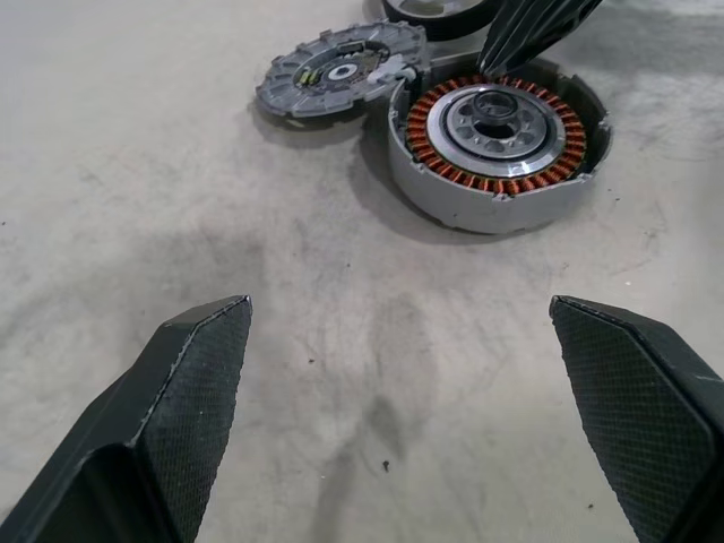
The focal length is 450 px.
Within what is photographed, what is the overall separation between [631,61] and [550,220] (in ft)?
0.47

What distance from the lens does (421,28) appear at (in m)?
0.23

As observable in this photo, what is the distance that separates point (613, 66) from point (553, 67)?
72 mm

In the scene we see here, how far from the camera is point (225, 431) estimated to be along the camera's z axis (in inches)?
3.44

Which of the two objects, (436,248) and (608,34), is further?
(608,34)

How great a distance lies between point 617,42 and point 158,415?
0.31m

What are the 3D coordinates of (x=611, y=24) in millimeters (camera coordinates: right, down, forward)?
(154, -154, 273)

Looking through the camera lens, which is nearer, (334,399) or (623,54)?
(334,399)

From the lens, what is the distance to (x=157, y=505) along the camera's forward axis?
0.06 metres

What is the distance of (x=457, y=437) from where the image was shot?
15.0 centimetres

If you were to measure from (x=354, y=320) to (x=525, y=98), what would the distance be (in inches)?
5.07

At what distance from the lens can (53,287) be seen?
18.9cm

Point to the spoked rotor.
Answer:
[436, 13]

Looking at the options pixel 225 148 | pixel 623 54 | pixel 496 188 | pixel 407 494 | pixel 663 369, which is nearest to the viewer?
pixel 663 369

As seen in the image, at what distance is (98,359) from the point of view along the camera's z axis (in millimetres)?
171

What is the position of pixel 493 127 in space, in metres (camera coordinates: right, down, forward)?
(0.058, -0.064, 0.195)

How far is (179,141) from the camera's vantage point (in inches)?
9.18

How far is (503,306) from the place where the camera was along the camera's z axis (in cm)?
17.5
